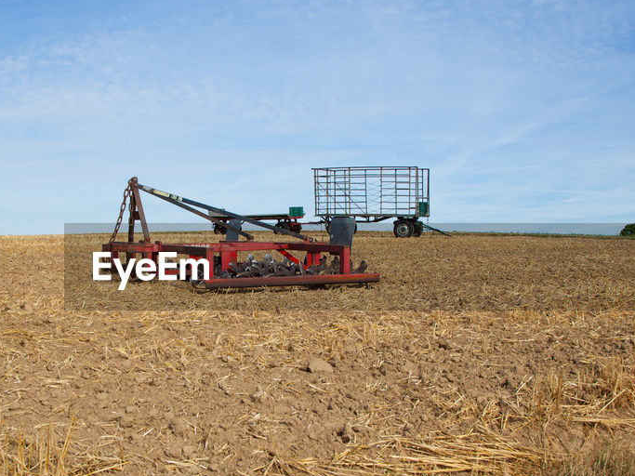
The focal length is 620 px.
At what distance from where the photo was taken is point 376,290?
12316 mm

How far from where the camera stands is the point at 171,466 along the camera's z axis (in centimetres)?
400

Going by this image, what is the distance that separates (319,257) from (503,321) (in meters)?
6.61

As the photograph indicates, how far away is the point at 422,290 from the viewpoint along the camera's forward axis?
40.4 ft

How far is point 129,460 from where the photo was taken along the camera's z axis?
13.2 ft

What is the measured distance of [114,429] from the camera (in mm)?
4394

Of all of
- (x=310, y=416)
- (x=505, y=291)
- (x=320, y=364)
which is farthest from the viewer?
(x=505, y=291)

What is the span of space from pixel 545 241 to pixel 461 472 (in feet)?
97.9

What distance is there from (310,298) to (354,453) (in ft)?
21.8

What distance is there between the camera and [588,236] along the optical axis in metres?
36.6

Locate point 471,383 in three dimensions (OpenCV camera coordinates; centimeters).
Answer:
(136, 132, 576)

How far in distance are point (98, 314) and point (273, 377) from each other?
3.97 m

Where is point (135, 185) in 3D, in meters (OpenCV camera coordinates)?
(-4.24, -1.20, 14.08)

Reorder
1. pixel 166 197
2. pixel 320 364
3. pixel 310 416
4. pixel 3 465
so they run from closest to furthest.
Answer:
pixel 3 465 → pixel 310 416 → pixel 320 364 → pixel 166 197

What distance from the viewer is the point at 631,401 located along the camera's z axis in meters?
5.78

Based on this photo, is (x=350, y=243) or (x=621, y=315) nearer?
(x=621, y=315)

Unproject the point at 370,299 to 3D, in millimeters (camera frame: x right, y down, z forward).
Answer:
(874, 1084, 10892)

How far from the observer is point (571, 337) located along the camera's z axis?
293 inches

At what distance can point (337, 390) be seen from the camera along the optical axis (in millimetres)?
5407

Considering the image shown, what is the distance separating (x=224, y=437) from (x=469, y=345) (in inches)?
135

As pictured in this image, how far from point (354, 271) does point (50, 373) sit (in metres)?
11.6

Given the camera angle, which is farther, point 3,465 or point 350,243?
point 350,243
